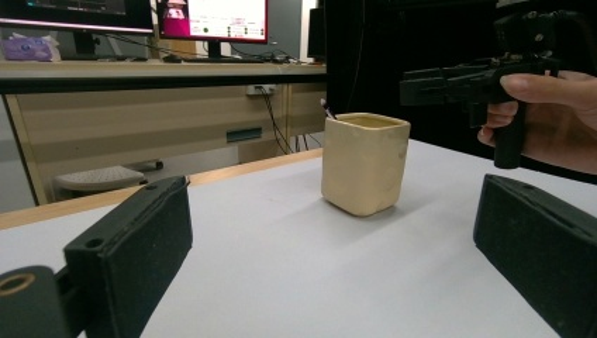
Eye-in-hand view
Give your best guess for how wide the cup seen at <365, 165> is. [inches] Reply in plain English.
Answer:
For the cup seen at <365, 165>, the width is 3.9 inches.
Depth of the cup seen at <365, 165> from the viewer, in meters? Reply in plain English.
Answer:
The estimated depth of the cup seen at <365, 165> from the camera is 0.335 meters.
